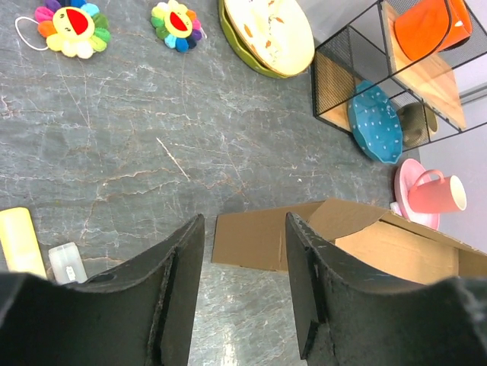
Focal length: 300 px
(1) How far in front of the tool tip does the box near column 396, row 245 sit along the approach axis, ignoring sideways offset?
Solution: I'd say 61 millimeters.
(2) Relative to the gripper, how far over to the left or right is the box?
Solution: It comes to 151 millimeters to the right.
